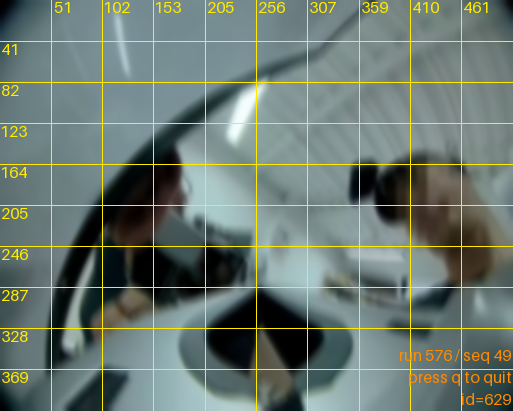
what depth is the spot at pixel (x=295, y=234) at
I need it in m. 2.70 metres
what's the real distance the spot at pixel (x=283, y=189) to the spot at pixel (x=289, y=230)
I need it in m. 0.83 metres
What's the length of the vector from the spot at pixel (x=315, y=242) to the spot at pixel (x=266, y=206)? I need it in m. 1.37 metres
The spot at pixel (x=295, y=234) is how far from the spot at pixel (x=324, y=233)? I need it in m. 0.93 metres
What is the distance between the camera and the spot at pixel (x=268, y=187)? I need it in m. 2.78 metres
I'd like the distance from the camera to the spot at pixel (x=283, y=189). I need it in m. 2.87 metres
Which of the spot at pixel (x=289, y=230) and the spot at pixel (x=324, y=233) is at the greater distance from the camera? The spot at pixel (x=324, y=233)
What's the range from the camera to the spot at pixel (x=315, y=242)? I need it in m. 2.92 metres
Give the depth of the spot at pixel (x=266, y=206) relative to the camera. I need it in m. 2.68 metres
